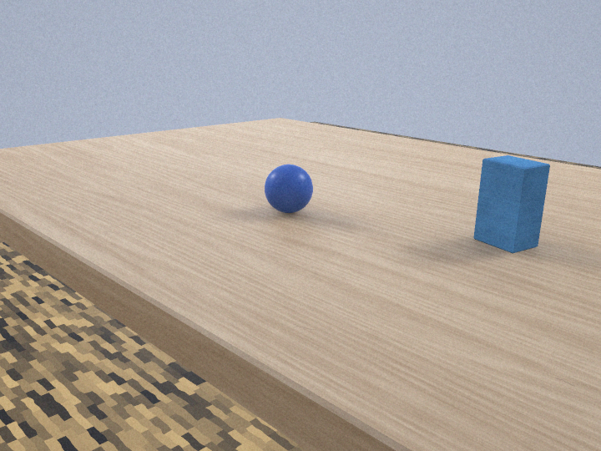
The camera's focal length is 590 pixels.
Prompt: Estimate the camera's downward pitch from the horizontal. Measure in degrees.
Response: 18

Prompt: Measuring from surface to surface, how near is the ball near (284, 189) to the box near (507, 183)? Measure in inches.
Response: 5.1

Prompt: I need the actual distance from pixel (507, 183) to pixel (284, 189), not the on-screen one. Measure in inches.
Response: 6.5

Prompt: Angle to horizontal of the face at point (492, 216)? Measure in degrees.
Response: 90

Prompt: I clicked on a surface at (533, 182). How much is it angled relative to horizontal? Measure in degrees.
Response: 90

